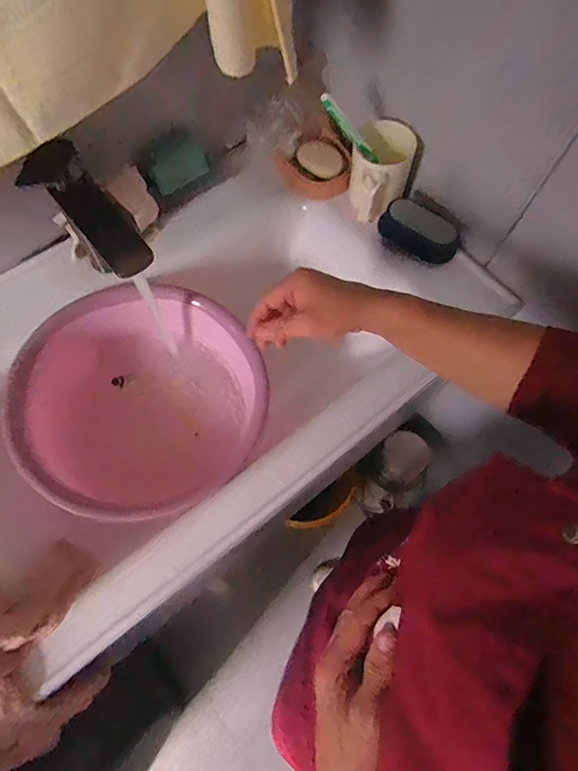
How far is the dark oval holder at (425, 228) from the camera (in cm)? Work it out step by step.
Opposite edges: (381, 215), (458, 251)
Actual size ≈ 11.5 cm
Apparent size = √((458 - 381)² + (251 - 215)²) = 85 px
Focal length ≈ 440 px
Depth = focal length × actual size / apparent size = 440 × 11.5 / 85 = 59.5 cm
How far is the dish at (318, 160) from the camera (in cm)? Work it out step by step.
Opposite edges: (286, 185), (349, 151)
Actual size ≈ 10.5 cm
Apparent size = √((349 - 286)² + (185 - 151)²) = 72 px
Depth = focal length × actual size / apparent size = 440 × 10.5 / 72 = 64.2 cm
